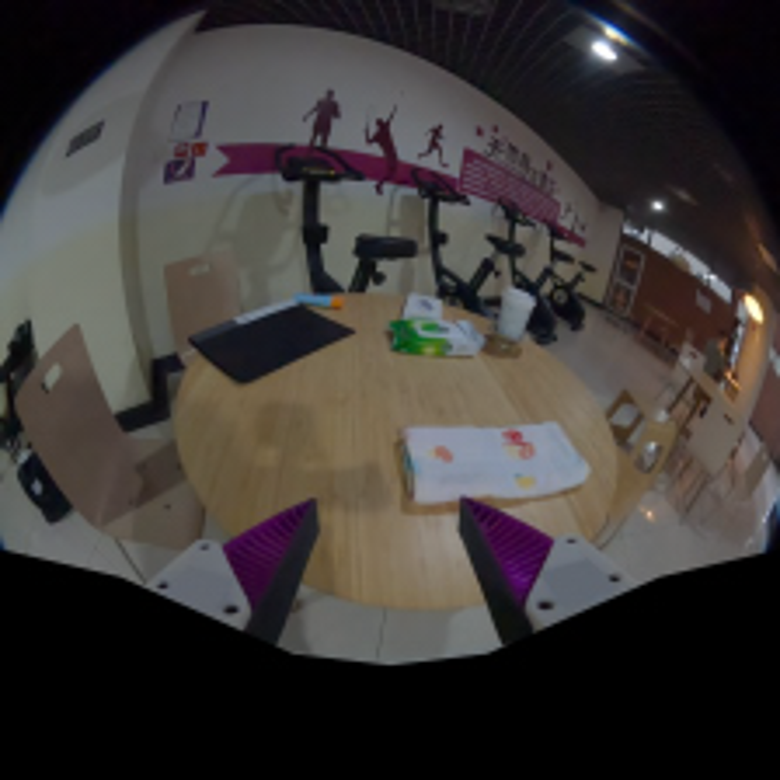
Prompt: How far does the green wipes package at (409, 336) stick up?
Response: 4 cm.

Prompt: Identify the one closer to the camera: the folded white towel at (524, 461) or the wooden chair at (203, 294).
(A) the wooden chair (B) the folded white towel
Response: B

